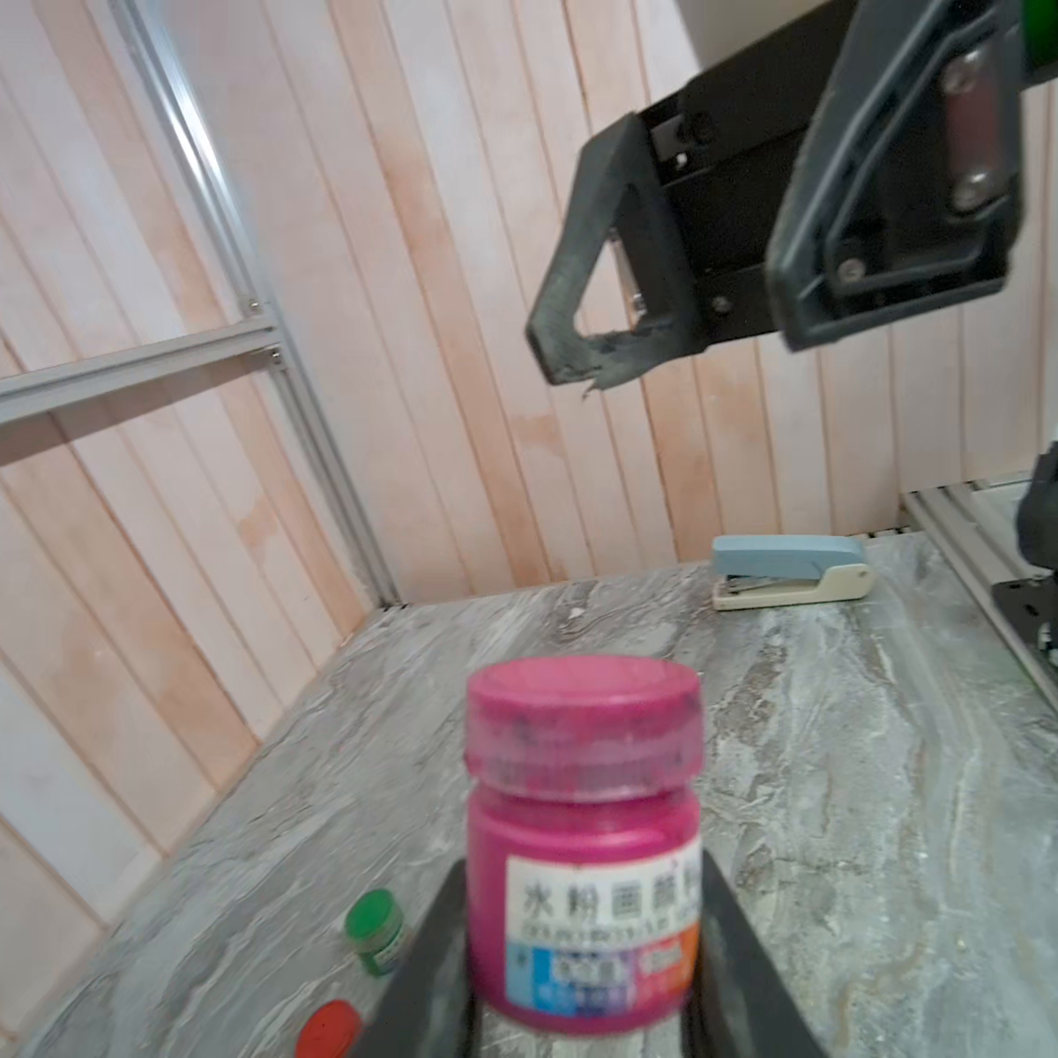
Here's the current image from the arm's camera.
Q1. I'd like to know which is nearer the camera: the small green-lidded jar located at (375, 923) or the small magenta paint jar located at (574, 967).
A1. The small magenta paint jar

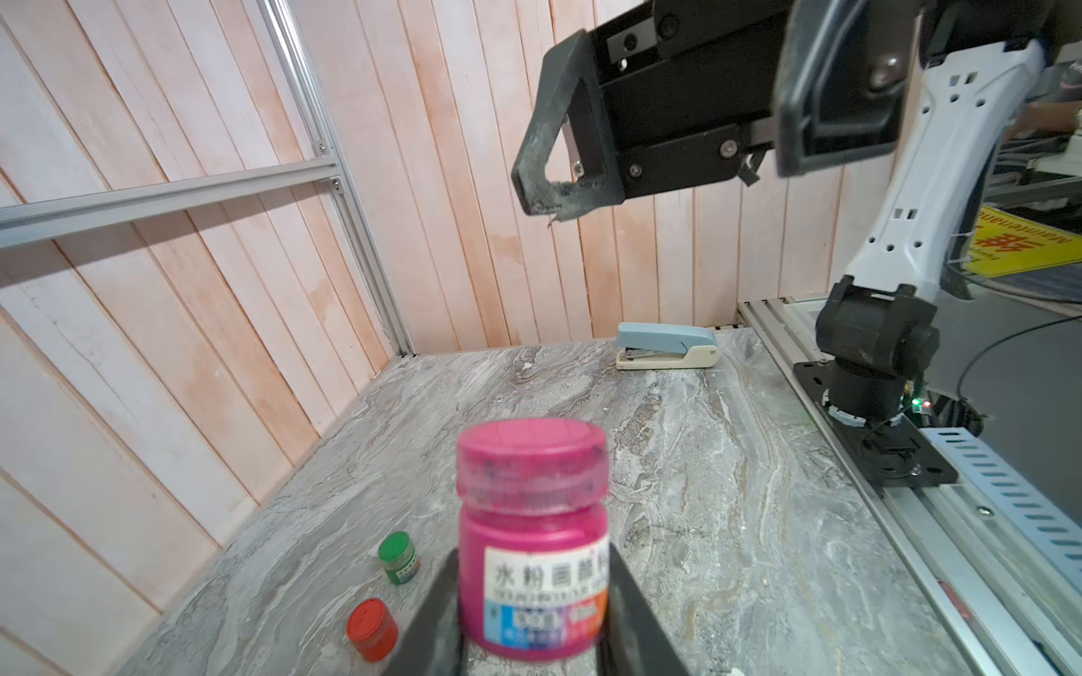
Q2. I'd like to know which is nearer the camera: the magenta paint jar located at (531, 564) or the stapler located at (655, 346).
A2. The magenta paint jar

